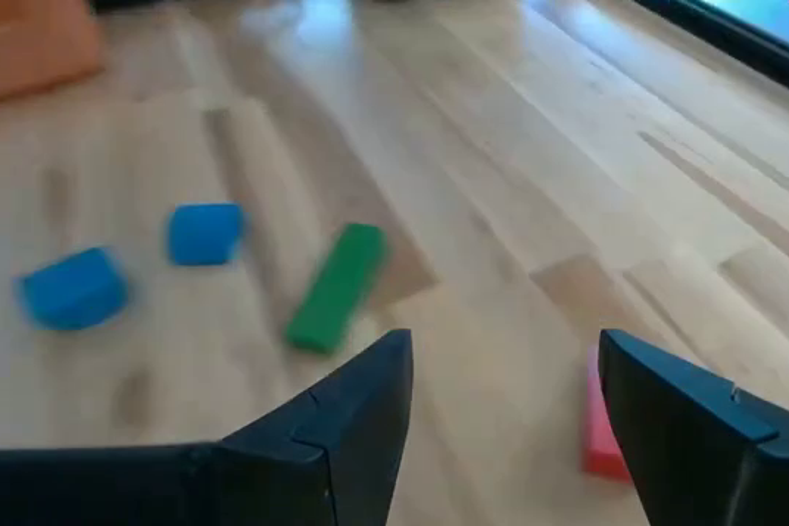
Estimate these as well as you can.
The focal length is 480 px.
Query: If the camera were centred on the blue block at (72, 292) and should pan to centre the red block at (602, 461), which pan direction would be an error, left or right?
(A) right (B) left
Result: B
Query: If a loop walks image rows from top to bottom, which of the blue block at (72, 292) or the red block at (602, 461) does it hit first?
(A) the blue block (B) the red block
Result: A
Query: Which is safer from a crop that removes the bottom part of the photo, the red block at (602, 461) or the blue block at (72, 292)?
(A) the blue block (B) the red block
Result: A
Query: In the camera's image, would moving the red block at (602, 461) straight to the left head it toward the blue block at (72, 292)?
(A) no (B) yes
Result: B
